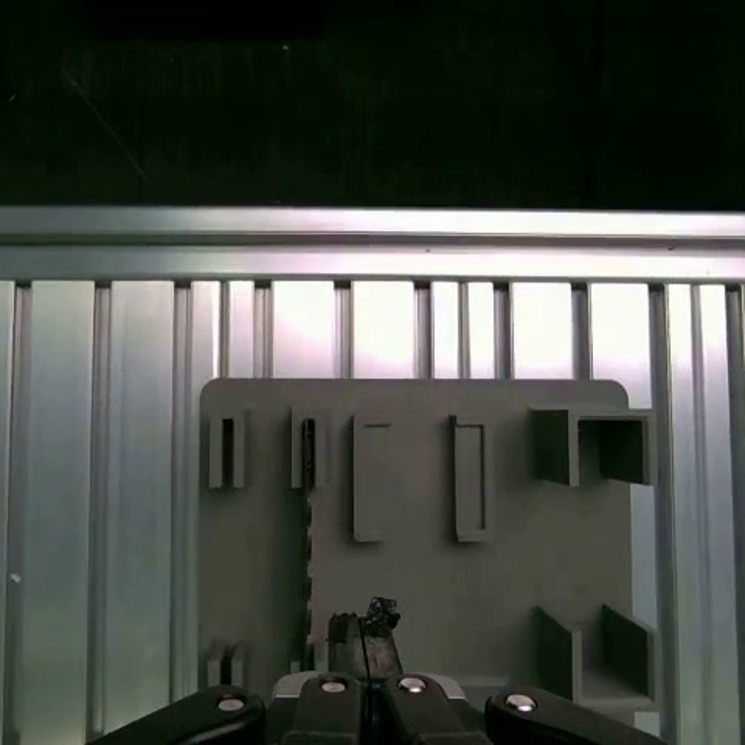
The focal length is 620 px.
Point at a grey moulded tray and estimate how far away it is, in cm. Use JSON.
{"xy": [463, 500], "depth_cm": 28.4}
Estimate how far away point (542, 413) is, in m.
0.286
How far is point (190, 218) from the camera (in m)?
0.304
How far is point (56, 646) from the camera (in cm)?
29.1
